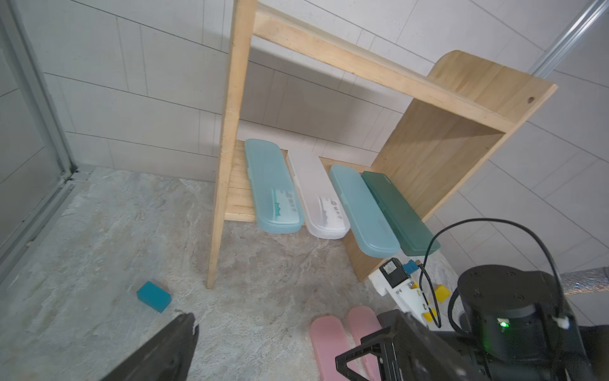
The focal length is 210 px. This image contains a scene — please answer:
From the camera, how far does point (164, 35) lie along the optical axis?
1.351 ft

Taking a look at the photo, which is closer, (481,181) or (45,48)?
(45,48)

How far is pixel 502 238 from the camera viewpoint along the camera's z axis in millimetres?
658

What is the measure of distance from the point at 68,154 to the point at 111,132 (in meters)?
0.114

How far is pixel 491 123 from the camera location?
11.22 inches

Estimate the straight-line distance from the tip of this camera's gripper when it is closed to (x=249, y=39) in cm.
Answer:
19.3

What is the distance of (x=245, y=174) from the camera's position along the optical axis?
1.216ft

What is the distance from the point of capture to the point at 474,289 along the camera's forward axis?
0.679 ft

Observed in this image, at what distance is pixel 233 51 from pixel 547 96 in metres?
0.386

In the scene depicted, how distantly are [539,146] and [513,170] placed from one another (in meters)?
0.080

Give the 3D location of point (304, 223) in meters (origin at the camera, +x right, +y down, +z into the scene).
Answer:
(0.012, 0.032, 0.318)

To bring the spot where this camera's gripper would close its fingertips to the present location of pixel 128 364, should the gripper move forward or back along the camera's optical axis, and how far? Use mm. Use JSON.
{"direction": "back", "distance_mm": 30}

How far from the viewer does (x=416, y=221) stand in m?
0.398

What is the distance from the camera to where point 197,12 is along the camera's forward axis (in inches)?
15.72

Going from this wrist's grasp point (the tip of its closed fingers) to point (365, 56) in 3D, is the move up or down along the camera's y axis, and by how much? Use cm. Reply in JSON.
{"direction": "up", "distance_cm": 18.9}

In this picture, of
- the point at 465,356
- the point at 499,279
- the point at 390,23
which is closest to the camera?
the point at 499,279

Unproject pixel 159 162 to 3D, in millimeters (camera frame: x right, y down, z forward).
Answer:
(-374, -98, 582)

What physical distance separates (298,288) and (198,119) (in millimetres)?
454

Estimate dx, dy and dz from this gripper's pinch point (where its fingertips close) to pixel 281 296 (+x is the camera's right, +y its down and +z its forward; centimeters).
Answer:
(-3.2, 14.4, 36.5)

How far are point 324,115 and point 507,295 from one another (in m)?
0.512

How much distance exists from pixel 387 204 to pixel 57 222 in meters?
0.644

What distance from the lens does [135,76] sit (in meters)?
0.446

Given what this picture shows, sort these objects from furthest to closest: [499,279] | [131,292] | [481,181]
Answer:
[481,181], [131,292], [499,279]

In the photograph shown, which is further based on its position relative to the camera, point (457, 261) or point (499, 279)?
point (457, 261)

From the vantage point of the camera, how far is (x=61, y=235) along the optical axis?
15.87 inches

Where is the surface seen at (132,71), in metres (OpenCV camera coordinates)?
(-0.337, -0.250, 0.440)

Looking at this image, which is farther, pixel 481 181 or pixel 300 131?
pixel 481 181
